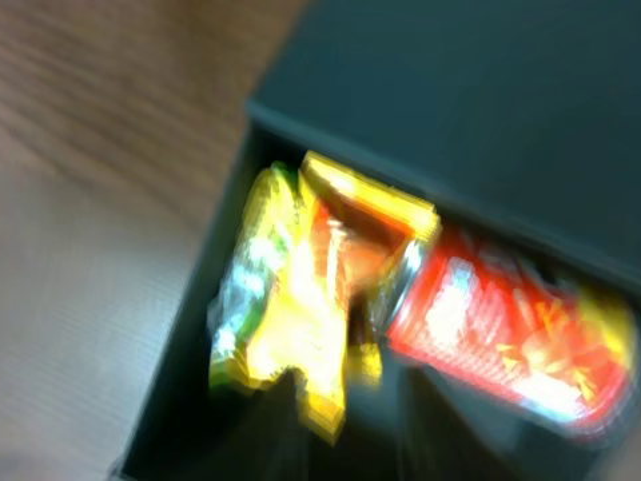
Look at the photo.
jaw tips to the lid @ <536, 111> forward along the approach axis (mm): 121
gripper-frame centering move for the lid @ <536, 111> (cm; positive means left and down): [-8, -4]
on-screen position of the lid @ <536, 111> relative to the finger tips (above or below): above
